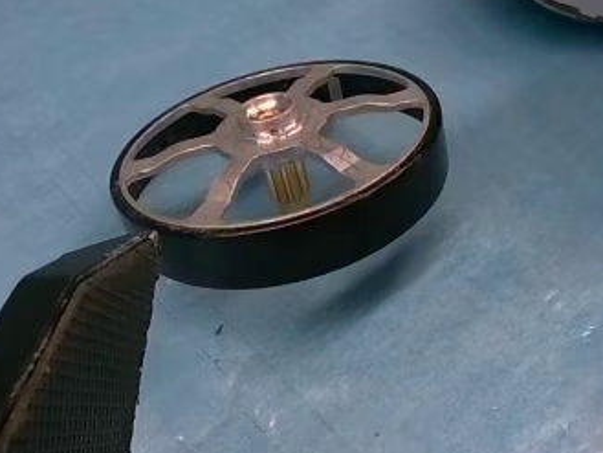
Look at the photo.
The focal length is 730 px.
Q1. I need to know which is nearer the camera, the point at x=6, y=354 or the point at x=405, y=33.
A1. The closer one is the point at x=6, y=354.

Q2. which of the point at x=184, y=11 and the point at x=600, y=6 does the camera see from farther away
A2. Probably the point at x=184, y=11.

Q3. In terms of distance from the camera, by what margin does the point at x=286, y=61 exceed the point at x=420, y=184?
A3. It's 84 mm deeper.

Q4. How far into the scene is the point at x=517, y=211, counting from the camera?
A4. Roughly 195 mm.

